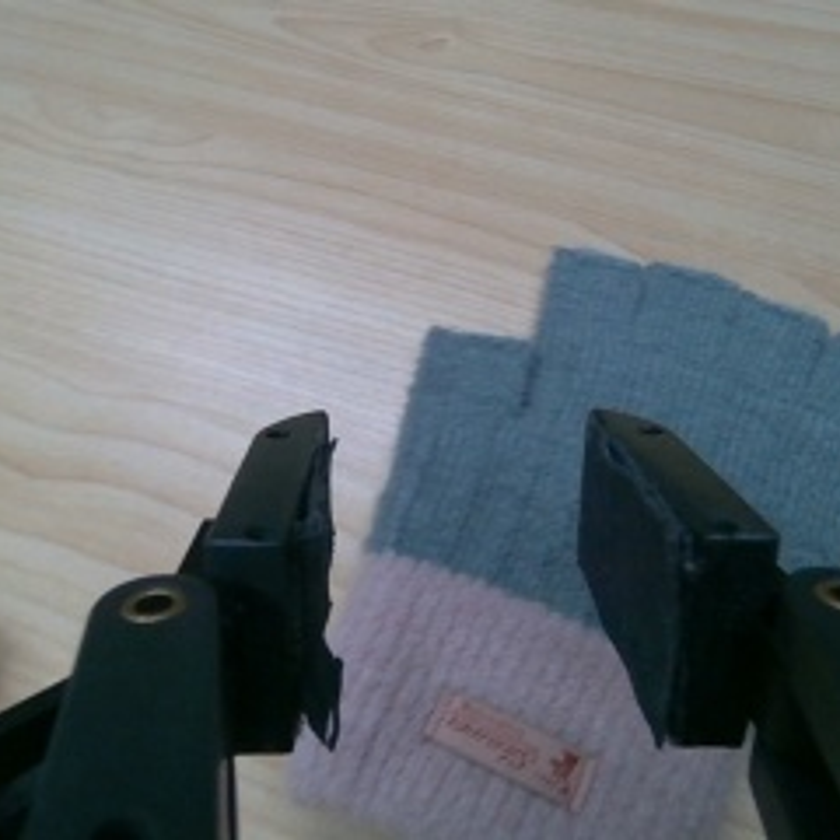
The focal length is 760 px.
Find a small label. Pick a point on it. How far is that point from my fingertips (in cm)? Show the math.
Where the fingertips would meet: pixel (454, 464), depth ≈ 11.2 cm
Small label: pixel (470, 726), depth ≈ 16.3 cm
Ahead = object depth - fingertip depth = 16.3 - 11.2 = 5.1 cm
Right of the fingertips ≈ 0.8 cm
Down from the fingertips ≈ 5.9 cm
Distance = √(ahead² + right² + down²) = √(5.1² + 0.8² + 5.9²) = 7.8 cm
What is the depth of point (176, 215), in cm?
24.2
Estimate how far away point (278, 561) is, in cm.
7.1
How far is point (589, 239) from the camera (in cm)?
21.8
